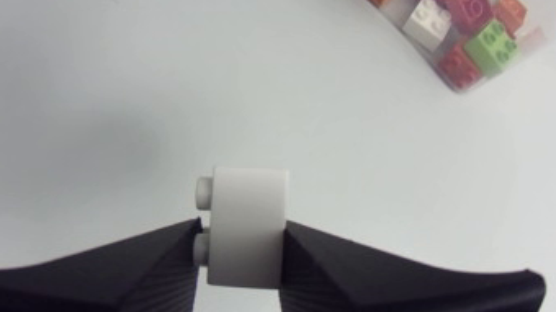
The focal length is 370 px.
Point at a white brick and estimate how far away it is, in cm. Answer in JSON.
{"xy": [244, 229], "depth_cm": 9.0}
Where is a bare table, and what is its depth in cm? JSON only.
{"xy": [61, 67], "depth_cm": 25.5}
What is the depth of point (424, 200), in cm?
22.9
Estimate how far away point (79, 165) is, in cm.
23.1
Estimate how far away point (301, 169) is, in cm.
23.5
